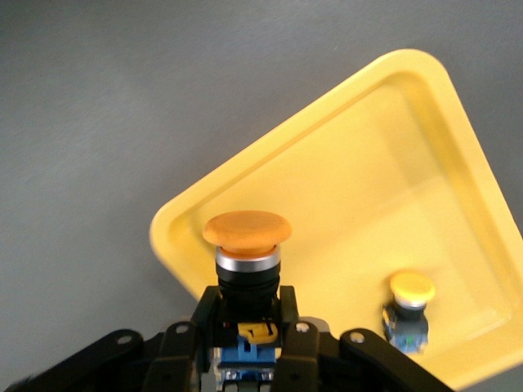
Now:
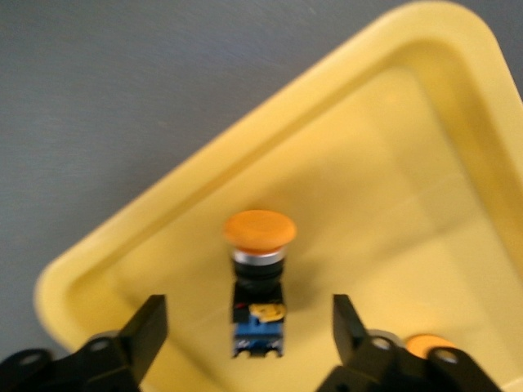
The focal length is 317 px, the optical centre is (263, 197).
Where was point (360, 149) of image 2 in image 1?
[363, 139]
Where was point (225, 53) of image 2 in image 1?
[277, 73]
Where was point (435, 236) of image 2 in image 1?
[414, 200]
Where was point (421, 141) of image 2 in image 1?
[404, 134]
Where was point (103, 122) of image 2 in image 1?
[193, 116]
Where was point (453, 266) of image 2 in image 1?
[426, 222]
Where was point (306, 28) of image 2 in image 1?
[330, 59]
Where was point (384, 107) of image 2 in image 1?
[380, 111]
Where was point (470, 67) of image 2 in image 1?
[432, 89]
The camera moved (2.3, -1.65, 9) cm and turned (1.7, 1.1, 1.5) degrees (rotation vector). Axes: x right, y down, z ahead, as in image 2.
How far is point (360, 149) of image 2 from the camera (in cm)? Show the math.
Same point in image 1: (363, 139)
Lens distortion: small
With the camera's turn undone = (363, 139) rotated by (-1.7, -1.1, -1.5) degrees = (354, 146)
Disparity in x = 354 − 360 = -6 px, too small to triangulate
Estimated depth ≈ 17.6 cm
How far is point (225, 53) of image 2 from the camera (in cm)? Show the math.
Same point in image 1: (277, 73)
Lens distortion: small
With the camera's turn undone = (277, 73) rotated by (-1.7, -1.1, -1.5) degrees = (268, 84)
Disparity in x = 268 − 225 = 43 px
Pixels from centre = 268 − 263 = 5 px
Depth = (focal length × move right − pixels from centre × move ahead) ÷ disparity = (317 × 2.3 − 5 × 9) ÷ 43 = (729.1 − 45) ÷ 43 = 684.1 ÷ 43 = 15.9 cm
